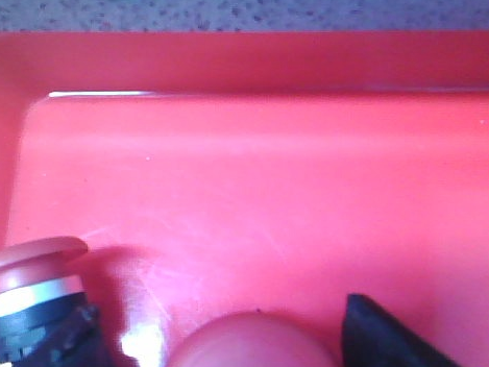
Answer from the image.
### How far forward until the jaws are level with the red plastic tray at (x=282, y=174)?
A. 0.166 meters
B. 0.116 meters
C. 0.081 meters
C

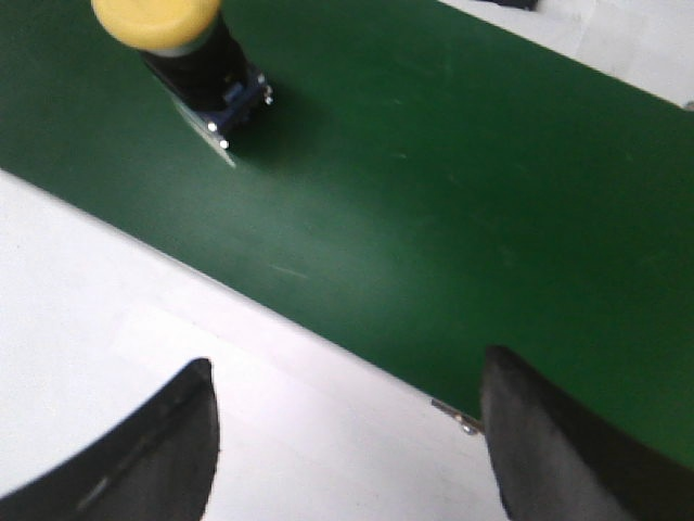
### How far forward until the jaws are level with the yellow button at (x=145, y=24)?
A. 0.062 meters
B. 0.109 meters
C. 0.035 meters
A

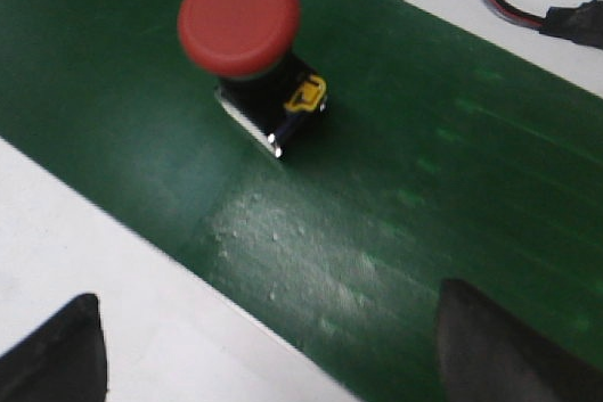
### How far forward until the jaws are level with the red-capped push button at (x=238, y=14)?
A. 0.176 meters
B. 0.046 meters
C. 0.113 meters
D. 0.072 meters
D

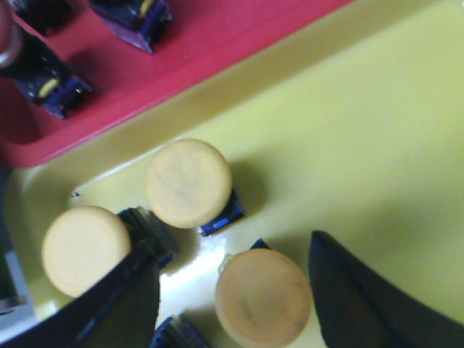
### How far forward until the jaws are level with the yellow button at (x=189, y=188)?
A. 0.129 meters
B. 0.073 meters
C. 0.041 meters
C

